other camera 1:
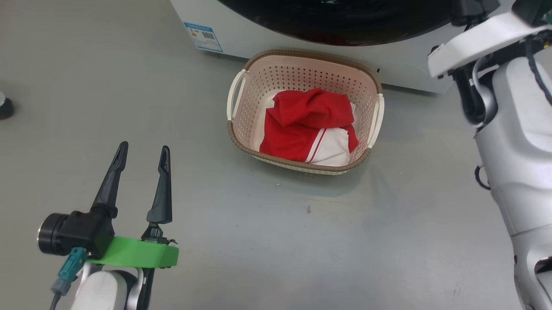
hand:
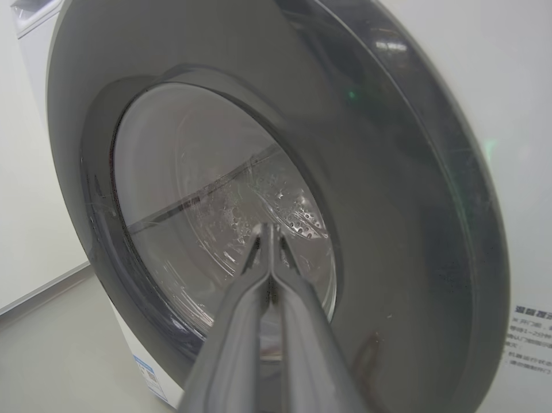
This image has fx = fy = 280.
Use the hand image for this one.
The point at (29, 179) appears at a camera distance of 78.7 centimeters.
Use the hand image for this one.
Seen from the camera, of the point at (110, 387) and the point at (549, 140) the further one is the point at (110, 387).
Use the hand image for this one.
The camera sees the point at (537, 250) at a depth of 12.1 centimeters.
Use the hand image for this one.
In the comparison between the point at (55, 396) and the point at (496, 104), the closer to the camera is the point at (496, 104).
